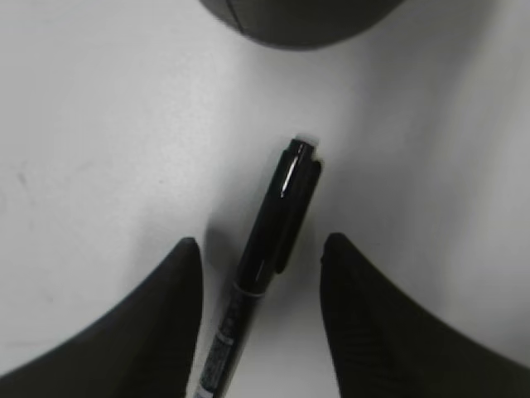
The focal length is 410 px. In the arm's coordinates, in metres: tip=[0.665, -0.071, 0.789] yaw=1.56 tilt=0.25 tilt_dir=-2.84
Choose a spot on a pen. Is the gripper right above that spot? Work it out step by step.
Pen: pixel (263, 249)
Spot straight below the gripper: (263, 264)
Offset right in the image: about 0.000 m
Offset up in the image: about 0.004 m
Image right, in the arm's axes = (cos(yaw), sin(yaw)) = (cos(1.56), sin(1.56)) = (0.011, 1.000)
Image up, in the arm's axes = (-sin(yaw), cos(yaw)) = (-1.000, 0.011)
Move = offset right * image right + offset up * image up = 0.000 * (0.011, 1.000) + 0.004 * (-1.000, 0.011) = (-0.004, 0.000) m
New position = tip + move = (0.665, -0.071) + (-0.004, 0.000) = (0.661, -0.071) m
Length of the move = sqrt((-0.004)^2 + 0.000^2) = 0.004 m
Lined up (within 0.02 m)? 0.004 < 0.02, so yes
